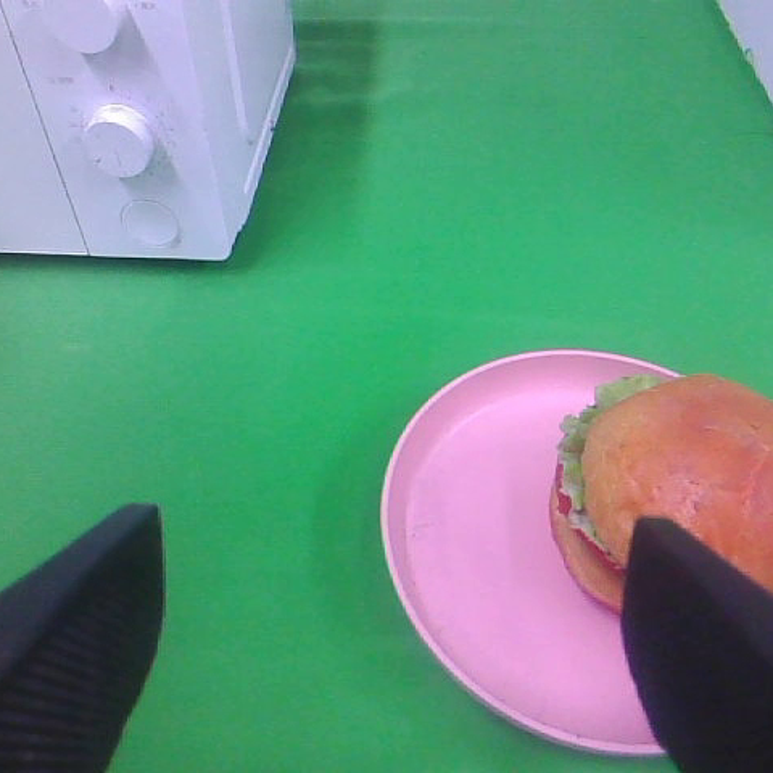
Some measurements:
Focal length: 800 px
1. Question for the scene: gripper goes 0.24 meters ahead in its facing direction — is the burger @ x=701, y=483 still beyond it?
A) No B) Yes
A
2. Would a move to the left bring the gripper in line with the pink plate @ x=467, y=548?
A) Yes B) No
B
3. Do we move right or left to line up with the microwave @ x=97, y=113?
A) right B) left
B
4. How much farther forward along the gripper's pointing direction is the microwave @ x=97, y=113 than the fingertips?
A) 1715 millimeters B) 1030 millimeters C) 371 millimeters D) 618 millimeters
C
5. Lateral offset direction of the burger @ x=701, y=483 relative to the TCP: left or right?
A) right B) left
A
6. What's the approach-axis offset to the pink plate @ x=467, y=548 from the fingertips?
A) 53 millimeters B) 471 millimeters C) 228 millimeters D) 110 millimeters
C
